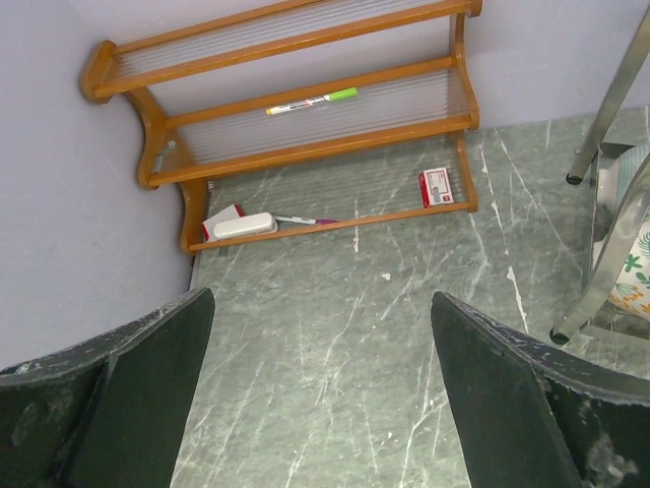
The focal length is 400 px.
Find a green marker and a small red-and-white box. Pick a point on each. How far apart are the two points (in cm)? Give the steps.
Green marker: at (346, 94), depth ≈ 59.8 cm
Small red-and-white box: at (434, 180), depth ≈ 64.6 cm
Gap in the image plane ≈ 18.9 cm
Depth gap = 64.6 - 59.8 = 4.8 cm
Straight-line distance = sqrt(gap in the image plane^2 + depth gap^2) = sqrt(18.9^2 + 4.8^2) = 19.5 cm
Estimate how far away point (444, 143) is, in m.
0.71
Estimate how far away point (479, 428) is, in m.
0.10
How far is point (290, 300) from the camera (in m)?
0.63
